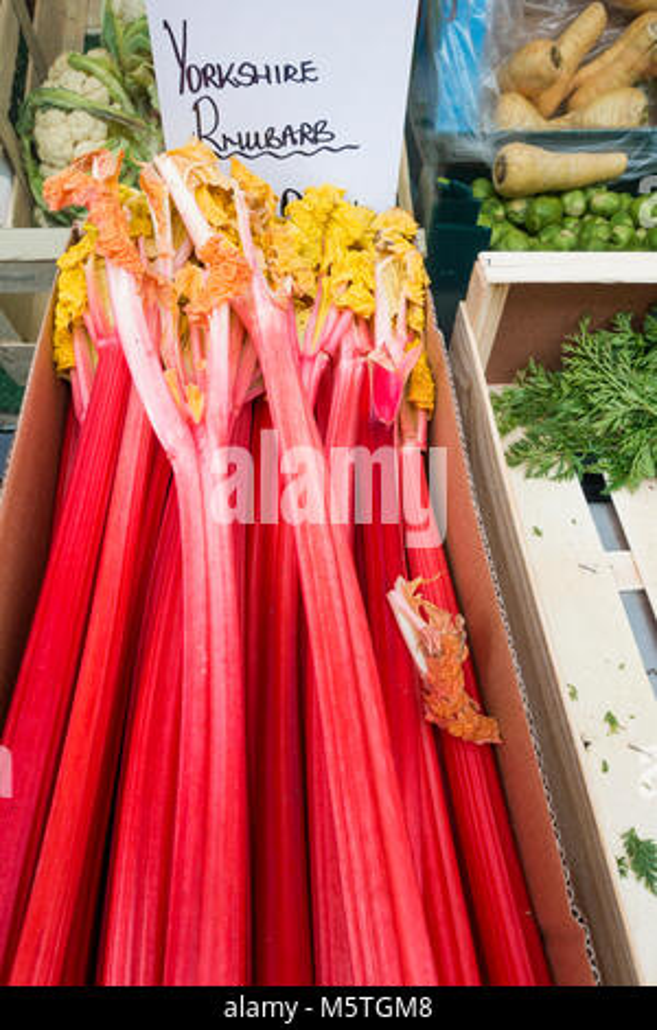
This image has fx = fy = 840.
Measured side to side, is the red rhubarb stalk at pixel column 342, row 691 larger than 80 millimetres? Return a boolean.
False
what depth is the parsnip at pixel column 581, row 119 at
Approx. 95.5 centimetres
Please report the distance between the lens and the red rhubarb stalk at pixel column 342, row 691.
Approx. 51.6 centimetres
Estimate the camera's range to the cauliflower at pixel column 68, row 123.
Approx. 93.4 centimetres
